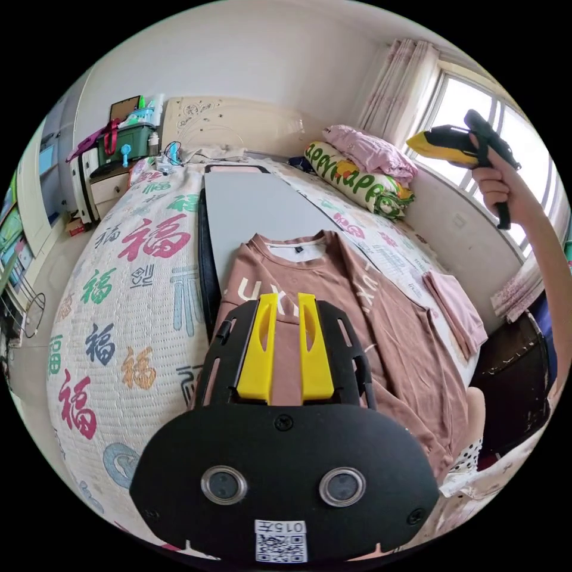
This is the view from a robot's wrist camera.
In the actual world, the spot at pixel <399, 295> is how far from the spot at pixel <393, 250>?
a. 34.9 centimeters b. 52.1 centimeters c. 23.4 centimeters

a

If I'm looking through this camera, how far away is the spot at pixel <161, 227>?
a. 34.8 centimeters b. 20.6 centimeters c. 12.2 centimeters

a

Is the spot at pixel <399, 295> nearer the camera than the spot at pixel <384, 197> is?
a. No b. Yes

b

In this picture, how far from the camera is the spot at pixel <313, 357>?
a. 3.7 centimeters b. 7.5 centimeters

b

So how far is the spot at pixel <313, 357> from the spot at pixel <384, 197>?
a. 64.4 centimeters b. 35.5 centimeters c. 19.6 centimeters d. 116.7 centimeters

d

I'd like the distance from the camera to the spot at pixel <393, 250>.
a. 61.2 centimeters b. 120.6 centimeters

a

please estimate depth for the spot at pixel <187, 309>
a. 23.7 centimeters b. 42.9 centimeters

a

